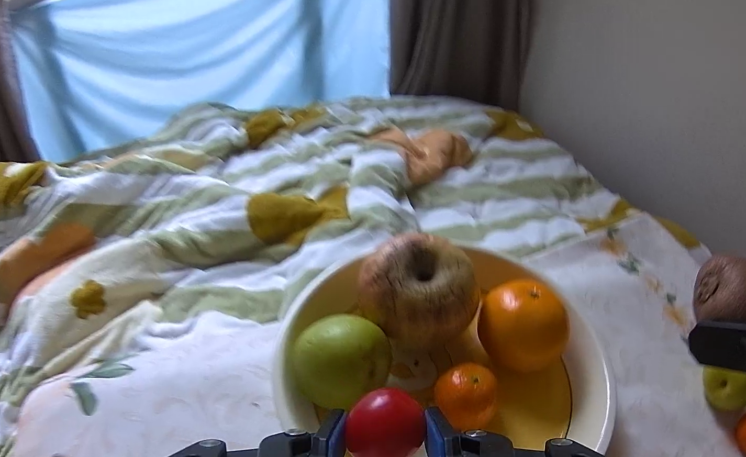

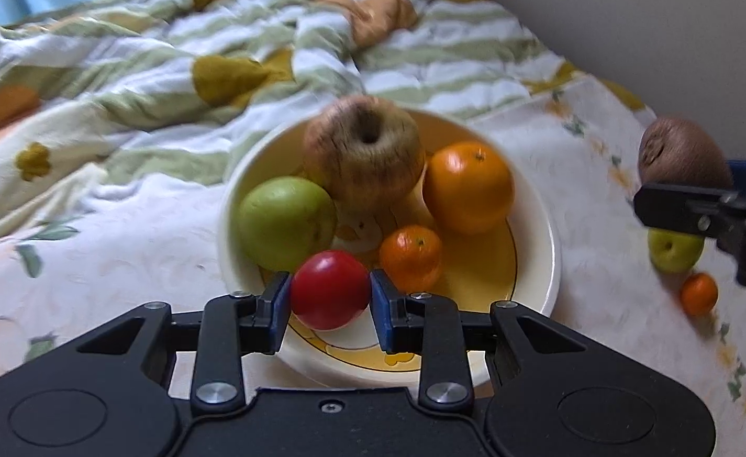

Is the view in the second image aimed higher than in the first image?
no
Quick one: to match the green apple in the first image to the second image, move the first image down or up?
up
